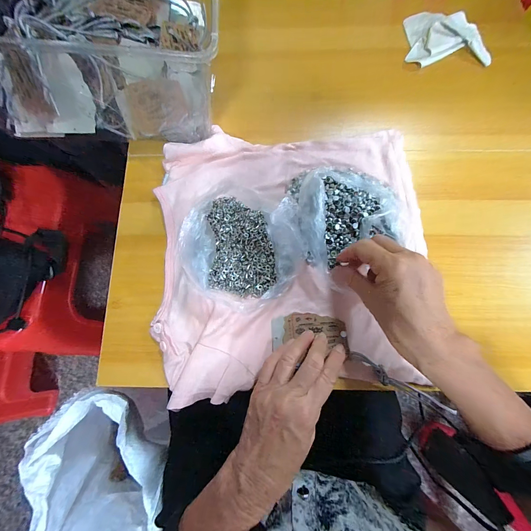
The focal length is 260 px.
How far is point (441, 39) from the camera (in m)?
0.375
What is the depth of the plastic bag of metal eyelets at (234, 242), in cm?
30.0
